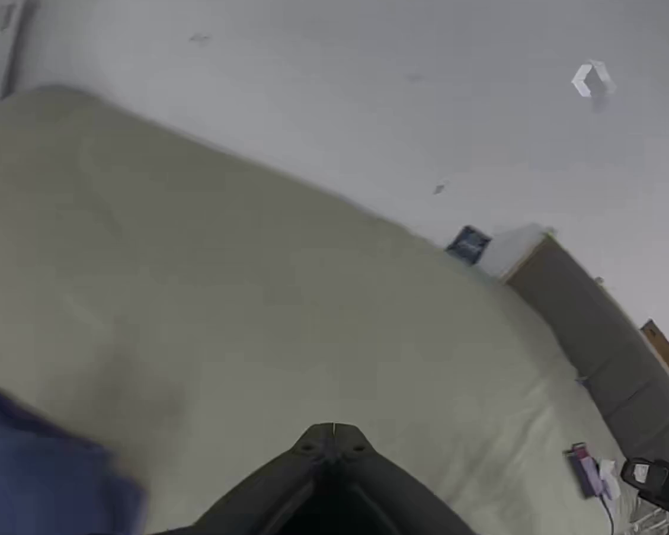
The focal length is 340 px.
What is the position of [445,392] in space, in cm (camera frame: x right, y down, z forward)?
(22.6, 25.2, 62.7)

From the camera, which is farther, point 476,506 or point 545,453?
point 545,453

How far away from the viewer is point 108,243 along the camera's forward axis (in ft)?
1.539

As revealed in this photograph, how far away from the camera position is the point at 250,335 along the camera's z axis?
49.3 cm

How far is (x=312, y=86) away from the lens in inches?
34.32

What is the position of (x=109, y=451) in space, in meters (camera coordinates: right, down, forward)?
(-0.227, 0.179, 0.253)

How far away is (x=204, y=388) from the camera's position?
37.7 cm

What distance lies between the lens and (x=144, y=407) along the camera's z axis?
31.3cm

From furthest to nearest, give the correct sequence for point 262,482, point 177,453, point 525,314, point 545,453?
point 525,314 → point 545,453 → point 177,453 → point 262,482

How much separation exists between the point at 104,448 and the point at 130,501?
0.060 metres

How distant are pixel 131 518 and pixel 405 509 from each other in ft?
1.017

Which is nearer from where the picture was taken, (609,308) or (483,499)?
(483,499)

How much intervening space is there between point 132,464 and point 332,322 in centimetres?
42.7

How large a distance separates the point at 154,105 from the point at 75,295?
0.767 m

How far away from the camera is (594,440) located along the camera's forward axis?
29.84 inches

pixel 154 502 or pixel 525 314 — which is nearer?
pixel 154 502

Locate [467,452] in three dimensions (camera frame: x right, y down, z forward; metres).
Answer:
(0.238, 0.329, 0.511)

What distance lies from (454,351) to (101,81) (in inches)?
50.54

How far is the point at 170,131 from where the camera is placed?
0.928 metres

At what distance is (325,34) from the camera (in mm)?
775

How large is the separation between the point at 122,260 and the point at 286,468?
501 millimetres

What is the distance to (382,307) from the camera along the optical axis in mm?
756

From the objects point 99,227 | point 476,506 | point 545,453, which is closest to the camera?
point 476,506
